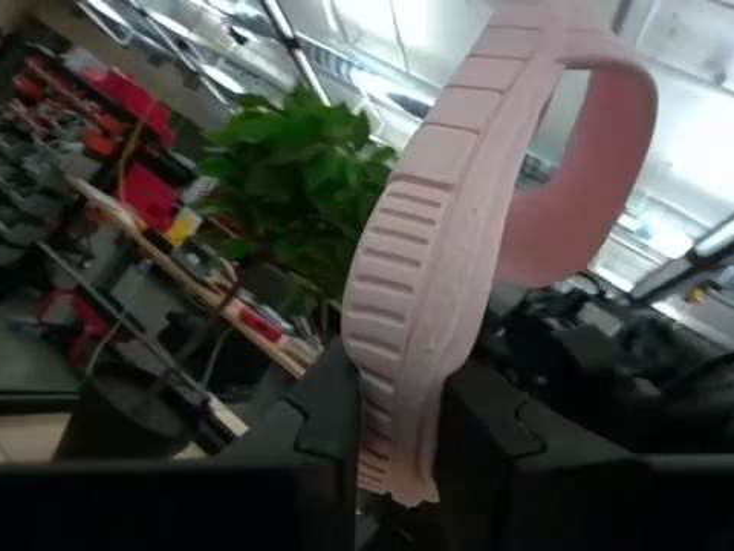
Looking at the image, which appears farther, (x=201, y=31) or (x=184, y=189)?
(x=201, y=31)

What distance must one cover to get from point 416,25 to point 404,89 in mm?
552

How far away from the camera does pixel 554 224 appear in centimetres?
15.2

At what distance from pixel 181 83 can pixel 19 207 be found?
263.2cm

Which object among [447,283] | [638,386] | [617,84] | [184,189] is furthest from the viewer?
[184,189]

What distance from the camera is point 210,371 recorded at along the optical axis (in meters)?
2.392

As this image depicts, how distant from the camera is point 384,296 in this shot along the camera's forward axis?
0.084m

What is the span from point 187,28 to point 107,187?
2.824 meters

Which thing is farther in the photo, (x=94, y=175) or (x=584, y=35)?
(x=94, y=175)

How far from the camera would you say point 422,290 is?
0.271ft

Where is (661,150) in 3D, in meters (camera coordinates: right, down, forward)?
(1.788, -0.759, 3.079)

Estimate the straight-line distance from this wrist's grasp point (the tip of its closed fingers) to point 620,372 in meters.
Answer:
0.232

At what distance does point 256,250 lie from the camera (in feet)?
1.370

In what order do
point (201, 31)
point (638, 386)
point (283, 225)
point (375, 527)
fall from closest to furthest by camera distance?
point (638, 386) → point (283, 225) → point (375, 527) → point (201, 31)

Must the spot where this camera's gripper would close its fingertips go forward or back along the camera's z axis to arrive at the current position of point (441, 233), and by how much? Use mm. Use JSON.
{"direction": "back", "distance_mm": 26}

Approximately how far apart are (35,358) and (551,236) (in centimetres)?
274.9

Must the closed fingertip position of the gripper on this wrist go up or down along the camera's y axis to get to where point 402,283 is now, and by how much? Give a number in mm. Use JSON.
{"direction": "up", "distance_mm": 19}

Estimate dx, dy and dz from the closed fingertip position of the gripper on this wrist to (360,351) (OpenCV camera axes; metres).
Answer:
(-0.007, -0.007, -0.024)

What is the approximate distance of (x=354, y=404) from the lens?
0.247 ft

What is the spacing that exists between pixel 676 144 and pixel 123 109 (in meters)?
3.161

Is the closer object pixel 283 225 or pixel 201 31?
pixel 283 225

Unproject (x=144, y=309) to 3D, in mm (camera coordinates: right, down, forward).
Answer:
(-1287, 199, 2796)

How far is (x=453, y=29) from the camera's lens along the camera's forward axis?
10.995ft

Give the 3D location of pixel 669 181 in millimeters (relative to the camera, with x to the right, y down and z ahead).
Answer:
(1928, -601, 3236)

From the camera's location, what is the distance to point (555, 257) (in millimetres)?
155

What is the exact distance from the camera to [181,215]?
262.8 cm

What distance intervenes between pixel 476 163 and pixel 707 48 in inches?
116.59
